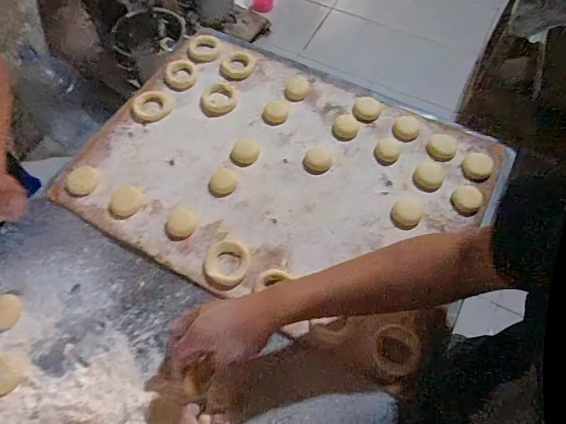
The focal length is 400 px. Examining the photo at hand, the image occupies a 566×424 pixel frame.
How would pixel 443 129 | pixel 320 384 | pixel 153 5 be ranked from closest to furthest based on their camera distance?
pixel 320 384 → pixel 443 129 → pixel 153 5

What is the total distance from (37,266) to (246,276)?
0.986 feet

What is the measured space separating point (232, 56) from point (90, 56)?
1.21 meters

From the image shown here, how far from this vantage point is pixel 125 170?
2.113 feet

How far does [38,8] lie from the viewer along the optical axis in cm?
154.4

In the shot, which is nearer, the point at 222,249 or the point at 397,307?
the point at 397,307

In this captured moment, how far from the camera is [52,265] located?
1.911 ft

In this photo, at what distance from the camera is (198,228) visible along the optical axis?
60.0cm

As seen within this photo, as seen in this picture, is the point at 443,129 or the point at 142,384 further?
the point at 443,129

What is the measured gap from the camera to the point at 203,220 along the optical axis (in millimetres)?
606

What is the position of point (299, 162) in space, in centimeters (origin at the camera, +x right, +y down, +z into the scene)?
(2.6, -7.9, 64.9)

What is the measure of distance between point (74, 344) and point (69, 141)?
4.981ft

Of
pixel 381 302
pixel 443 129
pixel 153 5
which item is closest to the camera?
pixel 381 302

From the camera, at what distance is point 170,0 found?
1739mm

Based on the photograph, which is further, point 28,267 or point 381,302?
point 28,267

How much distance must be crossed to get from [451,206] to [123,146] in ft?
1.73

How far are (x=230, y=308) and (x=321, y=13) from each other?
2054mm

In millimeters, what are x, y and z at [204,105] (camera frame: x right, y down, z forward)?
(-138, -185, 705)

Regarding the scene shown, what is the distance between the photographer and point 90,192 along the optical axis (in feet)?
2.04

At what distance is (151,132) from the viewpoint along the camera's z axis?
0.68m

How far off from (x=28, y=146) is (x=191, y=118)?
4.499 ft

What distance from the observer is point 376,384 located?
0.50 metres

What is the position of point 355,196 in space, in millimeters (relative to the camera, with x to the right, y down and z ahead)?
(111, -23, 616)
